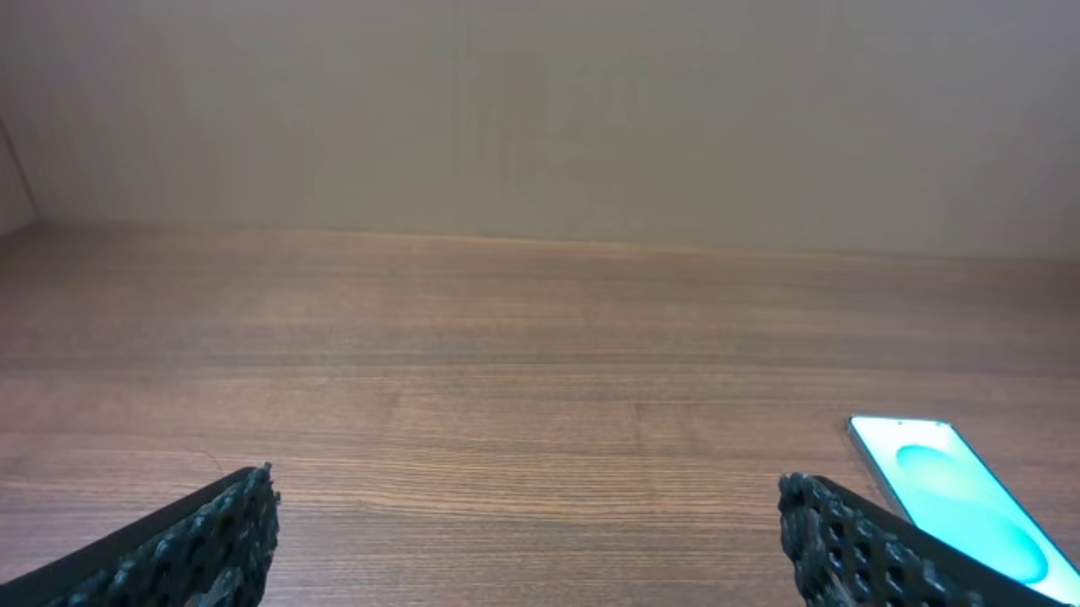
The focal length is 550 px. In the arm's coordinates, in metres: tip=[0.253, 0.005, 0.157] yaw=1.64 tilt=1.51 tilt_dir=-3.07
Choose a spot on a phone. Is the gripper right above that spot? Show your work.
Phone: at (954, 499)
Spot straight below the gripper: below the image
Gap right in the image ~ 0.245 m
Gap up in the image ~ 0.148 m
Image right, in the arm's axes = (cos(yaw), sin(yaw)) = (cos(1.64), sin(1.64)) = (-0.069, 0.998)
Image up, in the arm's axes = (-sin(yaw), cos(yaw)) = (-0.998, -0.069)
Move = gap right * image right + gap up * image up = 0.245 * (-0.069, 0.998) + 0.148 * (-0.998, -0.069) = (-0.165, 0.234) m
New position = tip + move = (0.253, 0.005) + (-0.165, 0.234) = (0.088, 0.239) m
Distance to move = sqrt((-0.165)**2 + 0.234**2) = 0.286 m
Lined up (within 0.02 m)? 0.286 >= 0.02, so no
